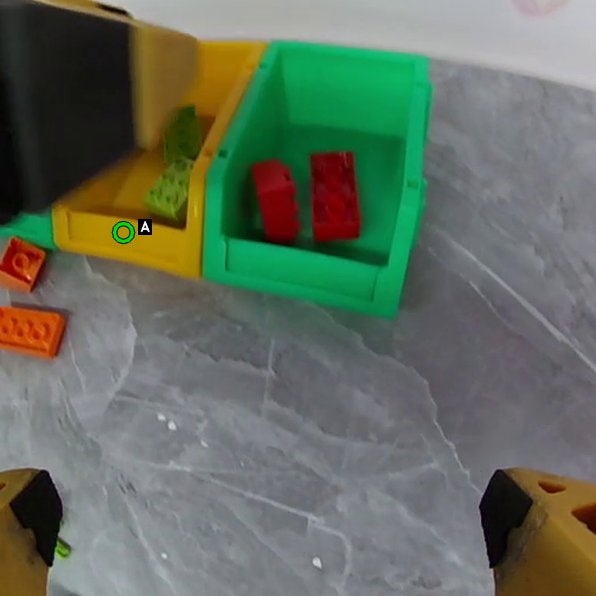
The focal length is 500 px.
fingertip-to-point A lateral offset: 96 mm left
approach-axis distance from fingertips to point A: 235 mm
